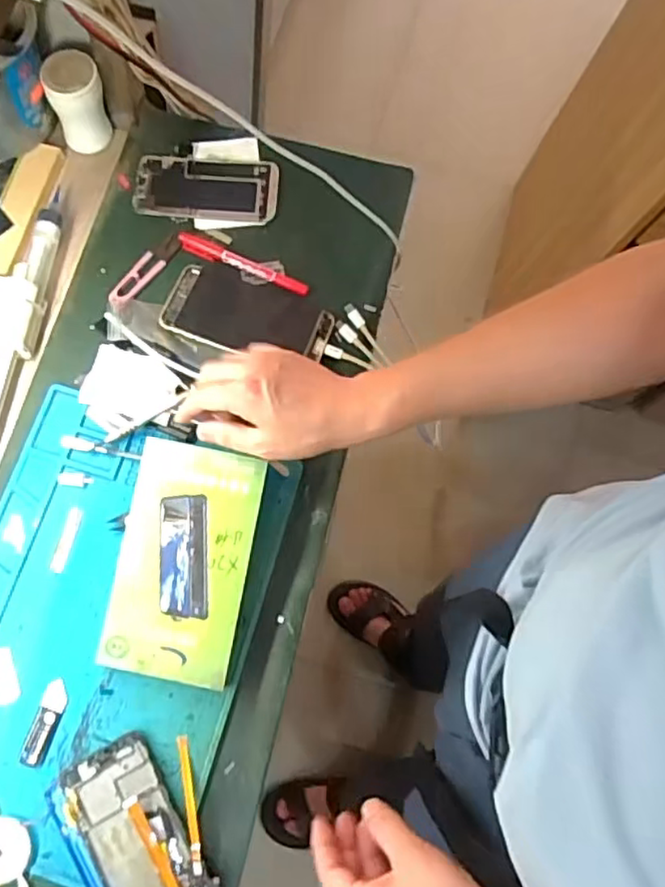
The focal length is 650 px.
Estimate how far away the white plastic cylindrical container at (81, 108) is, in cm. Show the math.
Edge pixels: (61, 49), (94, 154)
Actual size ≈ 11.1 cm
Apparent size = sqrt((94 - 61)^2 + (154 - 49)^2) = 110 px
Distance = focal length * actual size / apparent size = 650 * 11.1 / 110 = 65.6 cm
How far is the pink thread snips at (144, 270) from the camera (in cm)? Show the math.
Edge pixels: (179, 233), (110, 304)
Actual size ≈ 9.7 cm
Apparent size = sqrt((179 - 110)^2 + (304 - 233)^2) = 99 px
Distance = focal length * actual size / apparent size = 650 * 9.7 / 99 = 63.7 cm
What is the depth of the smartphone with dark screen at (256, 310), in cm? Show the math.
Edge pixels: (171, 289), (324, 349)
Actual size ≈ 15.8 cm
Apparent size = sqrt((324 - 171)^2 + (349 - 289)^2) = 164 px
Distance = focal length * actual size / apparent size = 650 * 15.8 / 164 = 62.6 cm
